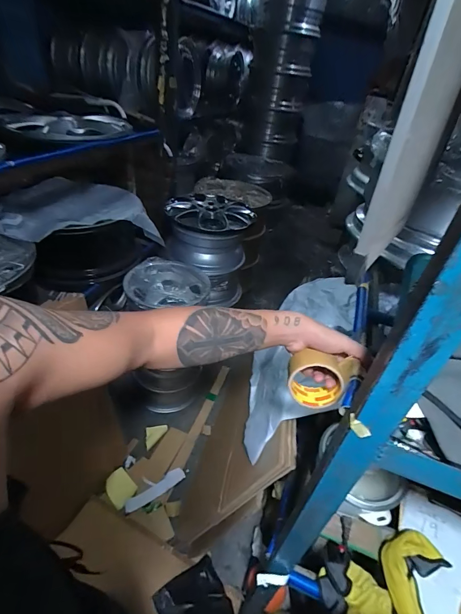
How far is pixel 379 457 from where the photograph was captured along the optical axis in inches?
16.06

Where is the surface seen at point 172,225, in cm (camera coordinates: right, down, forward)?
(-29.6, -41.8, 167.7)

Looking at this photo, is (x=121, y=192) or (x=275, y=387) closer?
(x=275, y=387)

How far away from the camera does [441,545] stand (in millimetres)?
831

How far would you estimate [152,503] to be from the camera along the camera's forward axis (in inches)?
57.32

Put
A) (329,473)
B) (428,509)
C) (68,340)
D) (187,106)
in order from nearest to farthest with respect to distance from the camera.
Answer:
(68,340) < (329,473) < (428,509) < (187,106)

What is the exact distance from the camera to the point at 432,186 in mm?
705

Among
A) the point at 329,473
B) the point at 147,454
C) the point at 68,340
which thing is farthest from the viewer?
the point at 147,454

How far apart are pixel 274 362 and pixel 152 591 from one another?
101.1cm

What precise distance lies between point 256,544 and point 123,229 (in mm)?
1400

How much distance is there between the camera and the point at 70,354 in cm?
28.4

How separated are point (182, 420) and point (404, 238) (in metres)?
1.55

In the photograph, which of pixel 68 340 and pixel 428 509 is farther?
pixel 428 509

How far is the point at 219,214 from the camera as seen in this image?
1748 millimetres

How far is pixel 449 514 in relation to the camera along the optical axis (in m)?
0.88

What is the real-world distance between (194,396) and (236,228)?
1.05 metres

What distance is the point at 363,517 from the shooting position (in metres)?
0.76

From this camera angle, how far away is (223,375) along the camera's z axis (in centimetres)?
222.8

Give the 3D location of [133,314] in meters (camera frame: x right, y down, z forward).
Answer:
(-0.122, 0.009, 0.412)

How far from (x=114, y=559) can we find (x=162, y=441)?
52.5 centimetres

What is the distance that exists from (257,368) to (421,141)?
1091 mm

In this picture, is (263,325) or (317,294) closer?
(263,325)

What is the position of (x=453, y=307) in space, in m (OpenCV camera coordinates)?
(0.188, 0.000, 0.276)
